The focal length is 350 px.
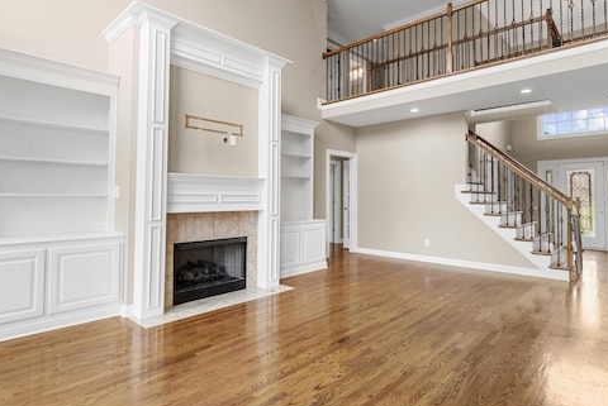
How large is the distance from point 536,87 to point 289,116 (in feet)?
11.7

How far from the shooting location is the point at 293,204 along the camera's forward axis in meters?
6.05

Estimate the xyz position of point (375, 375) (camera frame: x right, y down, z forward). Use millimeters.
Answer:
(490, 1142, 2338)

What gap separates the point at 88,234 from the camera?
3664 mm

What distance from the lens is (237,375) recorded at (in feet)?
7.96

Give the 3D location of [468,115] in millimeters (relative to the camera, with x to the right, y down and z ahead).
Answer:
(2975, -1582, 5943)

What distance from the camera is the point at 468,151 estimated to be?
5.80m

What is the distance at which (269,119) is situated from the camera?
14.9 ft

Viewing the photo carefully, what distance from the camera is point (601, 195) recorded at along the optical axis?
283 inches

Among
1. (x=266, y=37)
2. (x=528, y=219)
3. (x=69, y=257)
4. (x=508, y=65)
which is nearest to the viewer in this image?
(x=69, y=257)

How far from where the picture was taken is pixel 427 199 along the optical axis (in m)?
6.21

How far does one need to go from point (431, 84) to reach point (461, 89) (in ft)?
1.57

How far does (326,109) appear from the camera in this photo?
6.48 meters

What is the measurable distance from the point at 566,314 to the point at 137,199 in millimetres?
4453

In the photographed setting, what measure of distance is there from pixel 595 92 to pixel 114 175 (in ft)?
20.4

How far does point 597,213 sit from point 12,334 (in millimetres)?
9963

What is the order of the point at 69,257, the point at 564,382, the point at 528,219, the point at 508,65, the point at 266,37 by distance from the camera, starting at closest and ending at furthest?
the point at 564,382 < the point at 69,257 < the point at 508,65 < the point at 266,37 < the point at 528,219

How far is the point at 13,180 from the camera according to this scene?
358 centimetres

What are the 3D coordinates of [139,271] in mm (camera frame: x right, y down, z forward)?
(-1567, 654, 3618)

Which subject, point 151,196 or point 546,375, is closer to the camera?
point 546,375

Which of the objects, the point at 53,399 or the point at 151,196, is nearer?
the point at 53,399

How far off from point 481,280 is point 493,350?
2.42 metres
